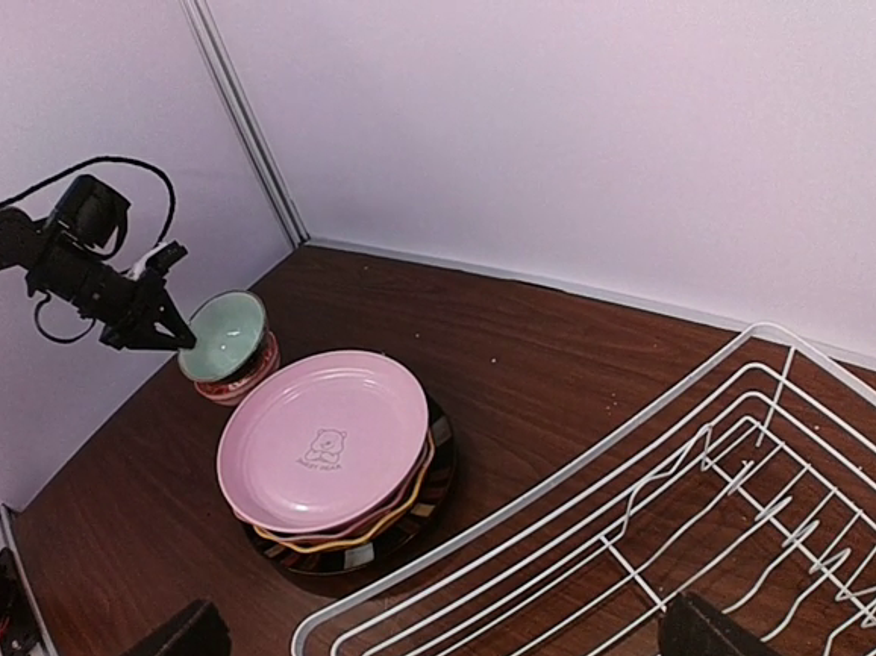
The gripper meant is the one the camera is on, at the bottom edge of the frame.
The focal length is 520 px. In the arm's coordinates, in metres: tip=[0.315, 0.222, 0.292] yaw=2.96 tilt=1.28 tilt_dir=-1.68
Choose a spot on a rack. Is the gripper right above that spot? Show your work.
Rack: pixel (749, 493)
Where the gripper would land: below the picture
Offset right in the picture: about 0.188 m
Offset up in the picture: about 0.167 m
Picture right, in the arm's axes = (cos(yaw), sin(yaw)) = (cos(2.96), sin(2.96)) = (-0.984, 0.181)
Picture up, in the arm's axes = (-sin(yaw), cos(yaw)) = (-0.181, -0.984)
Move = offset right * picture right + offset up * picture up = 0.188 * (-0.984, 0.181) + 0.167 * (-0.181, -0.984) = (-0.215, -0.130) m
New position = tip + move = (0.315, 0.222) + (-0.215, -0.130) = (0.100, 0.092) m
Length of the move = sqrt((-0.215)^2 + (-0.130)^2) = 0.251 m
Lined up (within 0.02 m)? 0.251 >= 0.02, so no
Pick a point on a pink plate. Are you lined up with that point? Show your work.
Pink plate: pixel (325, 440)
Where the gripper would land: below the picture
Offset right in the picture: about -0.167 m
Offset up in the picture: about 0.266 m
Picture right, in the arm's axes = (cos(yaw), sin(yaw)) = (cos(2.96), sin(2.96)) = (-0.984, 0.181)
Picture up, in the arm's axes = (-sin(yaw), cos(yaw)) = (-0.181, -0.984)
Move = offset right * picture right + offset up * picture up = -0.167 * (-0.984, 0.181) + 0.266 * (-0.181, -0.984) = (0.116, -0.292) m
New position = tip + move = (0.315, 0.222) + (0.116, -0.292) = (0.431, -0.070) m
Length of the move = sqrt(0.116^2 + (-0.292)^2) = 0.314 m
Lined up (within 0.02 m)? 0.314 >= 0.02, so no
